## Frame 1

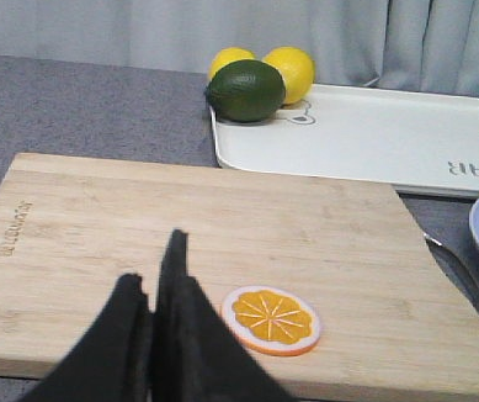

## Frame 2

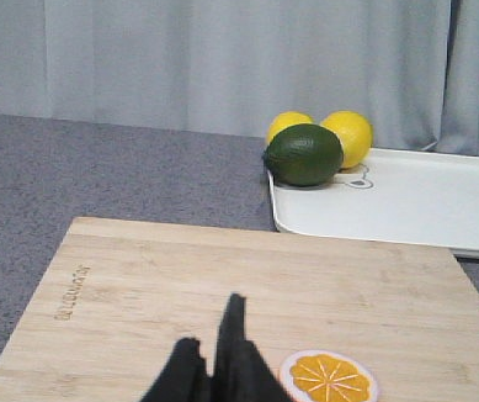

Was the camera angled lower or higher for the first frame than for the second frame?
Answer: Lower.
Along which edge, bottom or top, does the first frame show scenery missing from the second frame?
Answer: Bottom.
